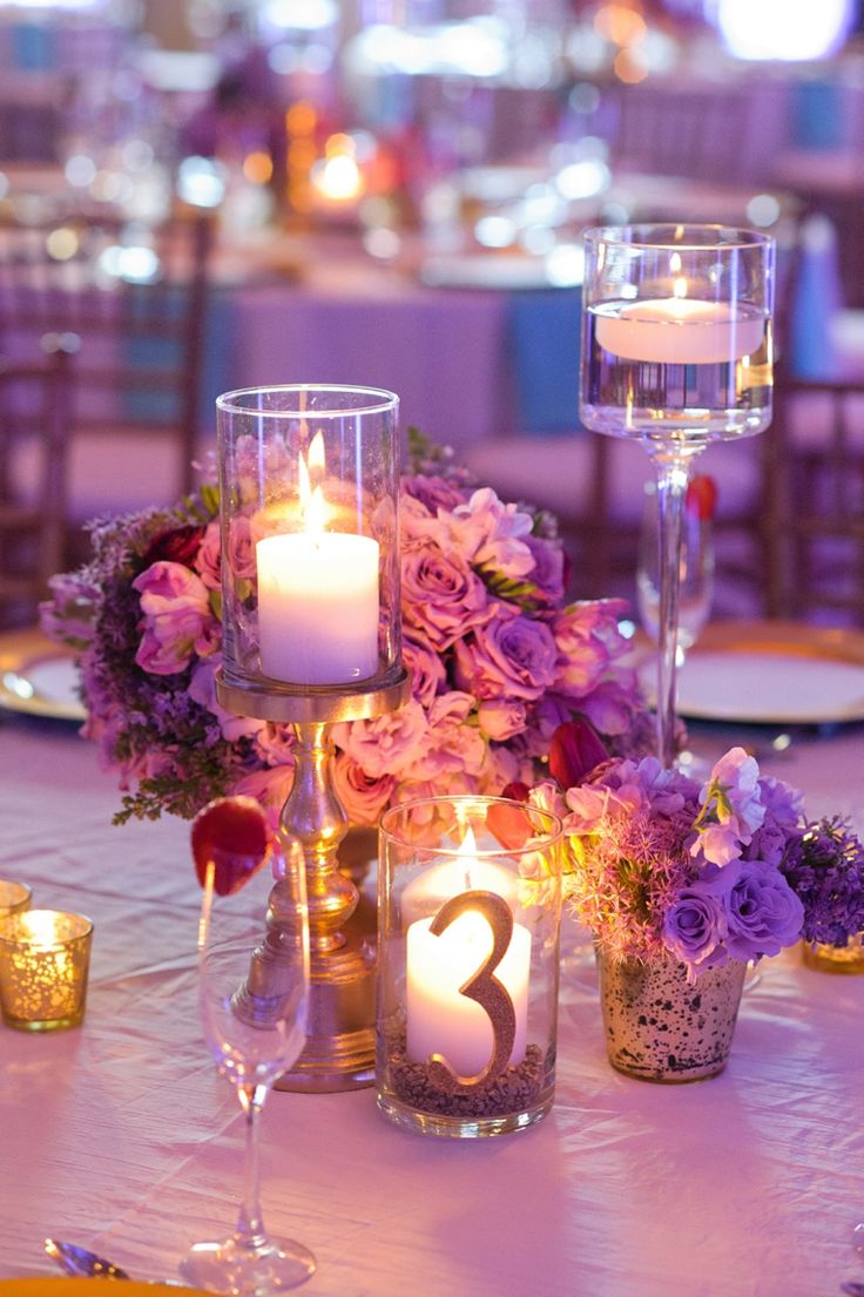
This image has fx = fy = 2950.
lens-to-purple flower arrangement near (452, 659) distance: 6 feet
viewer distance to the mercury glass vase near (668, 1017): 6 feet
